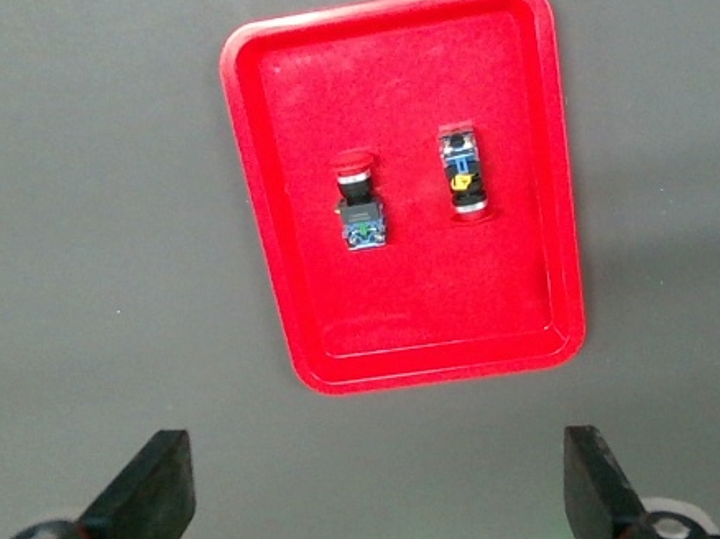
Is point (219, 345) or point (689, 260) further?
point (219, 345)

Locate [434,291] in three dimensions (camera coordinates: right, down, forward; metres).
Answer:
(0.069, 0.020, 0.582)

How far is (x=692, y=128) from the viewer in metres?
0.505

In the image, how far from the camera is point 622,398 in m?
0.599

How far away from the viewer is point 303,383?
63.4 centimetres

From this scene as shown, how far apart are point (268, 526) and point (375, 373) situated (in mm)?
227

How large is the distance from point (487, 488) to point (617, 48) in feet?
1.446

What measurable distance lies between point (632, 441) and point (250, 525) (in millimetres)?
403

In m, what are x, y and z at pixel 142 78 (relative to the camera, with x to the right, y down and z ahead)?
(-0.184, -0.164, 0.551)

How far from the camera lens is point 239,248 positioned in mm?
594

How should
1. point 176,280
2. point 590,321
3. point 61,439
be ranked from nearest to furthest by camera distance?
point 590,321 → point 176,280 → point 61,439

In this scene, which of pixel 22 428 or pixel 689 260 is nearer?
pixel 689 260

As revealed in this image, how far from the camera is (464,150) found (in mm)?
497

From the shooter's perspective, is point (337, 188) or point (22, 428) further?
point (22, 428)

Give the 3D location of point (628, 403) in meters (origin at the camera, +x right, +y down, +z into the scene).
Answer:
(0.259, 0.129, 0.599)

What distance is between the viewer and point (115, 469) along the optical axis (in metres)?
0.696

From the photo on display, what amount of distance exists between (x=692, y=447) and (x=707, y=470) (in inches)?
1.26

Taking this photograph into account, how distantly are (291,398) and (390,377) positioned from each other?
10.7 cm

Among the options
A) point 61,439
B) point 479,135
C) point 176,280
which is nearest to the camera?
point 479,135

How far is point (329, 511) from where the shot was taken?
0.684 m

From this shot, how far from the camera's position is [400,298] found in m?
0.589

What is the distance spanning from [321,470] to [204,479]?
0.403 ft

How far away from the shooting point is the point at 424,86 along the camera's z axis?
520 mm
